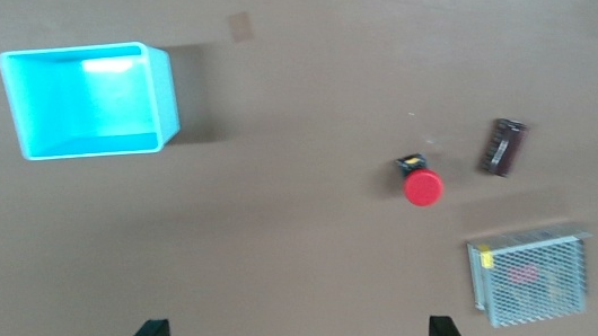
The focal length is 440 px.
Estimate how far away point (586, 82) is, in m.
0.48
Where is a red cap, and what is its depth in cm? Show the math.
Pixel: (422, 183)
Opposite edges: (404, 187), (442, 187)
Apparent size = 442 − 404 = 38 px
True size ≈ 3.9 cm
Depth = focal length × true size ÷ apparent size = 440 × 3.9 ÷ 38 = 45.2 cm
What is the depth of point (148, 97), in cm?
49.4
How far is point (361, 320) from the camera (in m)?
0.56
